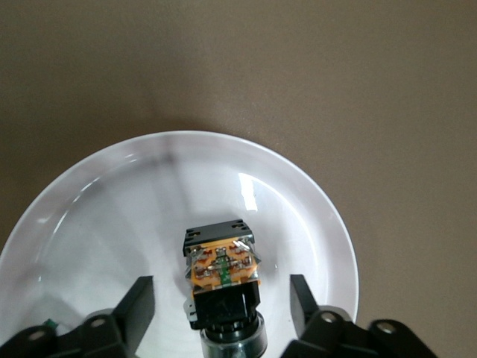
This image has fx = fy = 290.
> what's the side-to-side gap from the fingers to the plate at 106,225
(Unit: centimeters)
left 6.0
